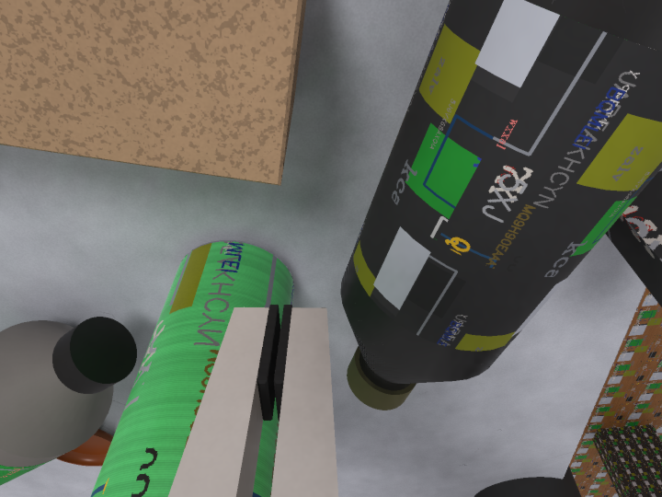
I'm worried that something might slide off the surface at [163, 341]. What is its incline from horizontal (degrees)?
approximately 90 deg
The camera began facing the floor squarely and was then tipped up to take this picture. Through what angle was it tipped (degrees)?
approximately 41 deg
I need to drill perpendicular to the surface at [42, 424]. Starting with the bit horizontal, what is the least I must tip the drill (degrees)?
approximately 57 deg
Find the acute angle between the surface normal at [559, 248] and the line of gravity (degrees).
approximately 11 deg
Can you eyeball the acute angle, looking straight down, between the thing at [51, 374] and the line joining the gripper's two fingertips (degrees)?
approximately 38 deg
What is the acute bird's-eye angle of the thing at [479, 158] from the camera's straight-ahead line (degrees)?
approximately 15 deg
